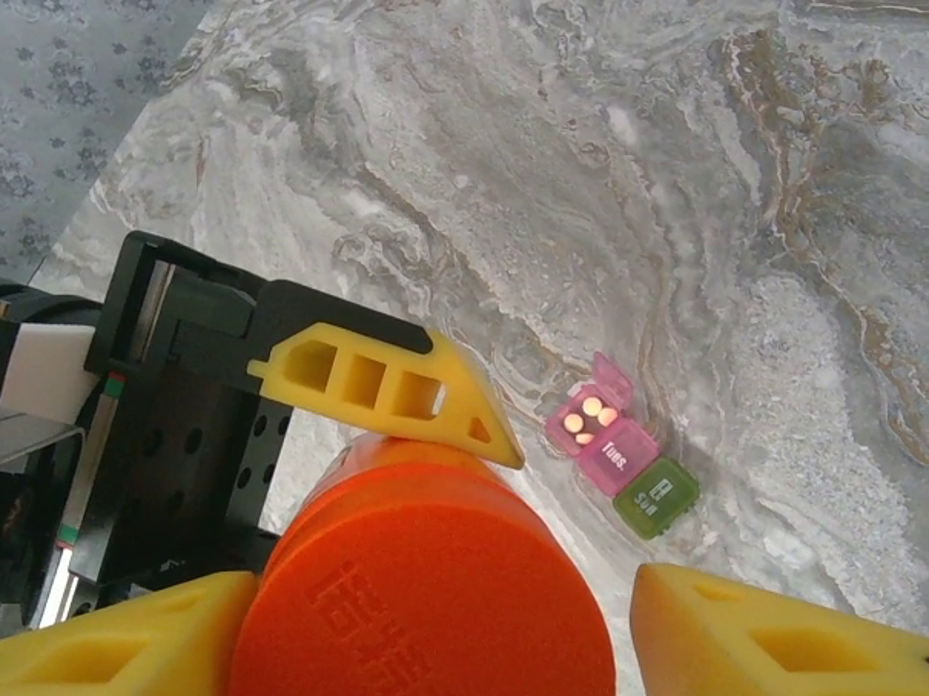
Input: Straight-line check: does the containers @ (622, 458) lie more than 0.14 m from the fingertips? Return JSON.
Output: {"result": true}
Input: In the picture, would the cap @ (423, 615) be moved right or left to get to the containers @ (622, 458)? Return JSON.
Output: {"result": "right"}
